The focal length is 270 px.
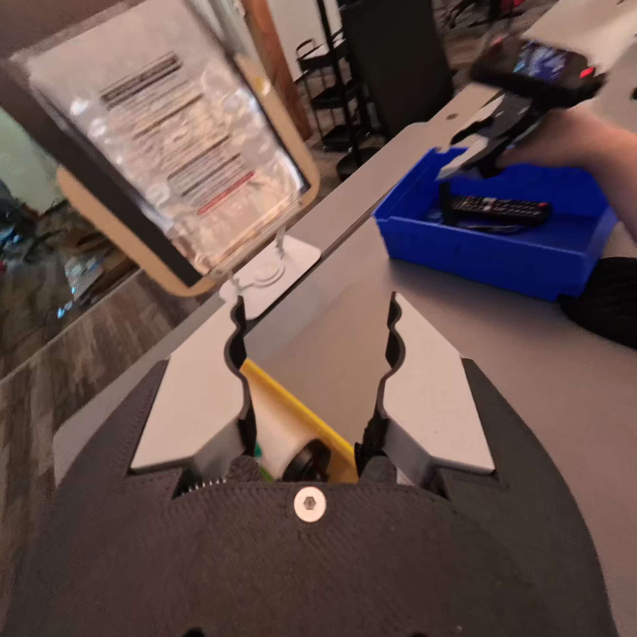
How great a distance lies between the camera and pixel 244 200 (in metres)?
0.442

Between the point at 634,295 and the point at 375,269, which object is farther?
the point at 375,269

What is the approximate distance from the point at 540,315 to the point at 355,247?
1.115ft

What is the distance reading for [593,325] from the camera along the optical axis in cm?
32.9

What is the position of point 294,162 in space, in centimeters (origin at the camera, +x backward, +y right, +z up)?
(-47.1, -4.3, 27.4)

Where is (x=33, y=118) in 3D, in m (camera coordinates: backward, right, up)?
(-0.314, -0.334, 0.235)

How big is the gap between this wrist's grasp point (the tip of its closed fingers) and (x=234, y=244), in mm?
344

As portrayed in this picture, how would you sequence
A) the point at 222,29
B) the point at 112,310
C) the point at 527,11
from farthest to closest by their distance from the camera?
the point at 222,29 > the point at 527,11 > the point at 112,310

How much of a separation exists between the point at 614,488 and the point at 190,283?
560 mm

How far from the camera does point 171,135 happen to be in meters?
0.377

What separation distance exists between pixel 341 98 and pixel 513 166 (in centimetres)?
185.1

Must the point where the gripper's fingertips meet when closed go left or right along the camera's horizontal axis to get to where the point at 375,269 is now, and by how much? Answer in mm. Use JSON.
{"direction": "right", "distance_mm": 111}

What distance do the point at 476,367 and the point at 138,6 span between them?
0.553m

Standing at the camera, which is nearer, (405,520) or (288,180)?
(405,520)

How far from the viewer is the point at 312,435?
0.317 m

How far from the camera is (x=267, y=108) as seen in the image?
432mm

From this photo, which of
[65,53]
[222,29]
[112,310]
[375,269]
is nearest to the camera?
[65,53]

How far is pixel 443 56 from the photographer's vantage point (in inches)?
39.76

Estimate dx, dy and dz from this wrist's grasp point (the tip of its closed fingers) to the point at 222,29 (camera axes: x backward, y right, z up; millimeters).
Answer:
(-3402, -1277, 3832)

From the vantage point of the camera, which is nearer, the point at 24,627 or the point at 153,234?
the point at 24,627

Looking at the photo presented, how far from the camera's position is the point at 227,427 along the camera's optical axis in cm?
6.8

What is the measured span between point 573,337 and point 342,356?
301 millimetres

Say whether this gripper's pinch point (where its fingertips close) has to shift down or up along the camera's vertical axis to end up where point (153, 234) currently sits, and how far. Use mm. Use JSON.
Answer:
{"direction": "up", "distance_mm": 109}

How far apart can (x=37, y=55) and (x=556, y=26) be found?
4.867 ft

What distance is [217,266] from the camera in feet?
1.432

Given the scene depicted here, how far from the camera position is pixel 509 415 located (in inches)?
2.78

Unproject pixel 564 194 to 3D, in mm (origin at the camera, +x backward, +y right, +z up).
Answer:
(-427, 393, 199)
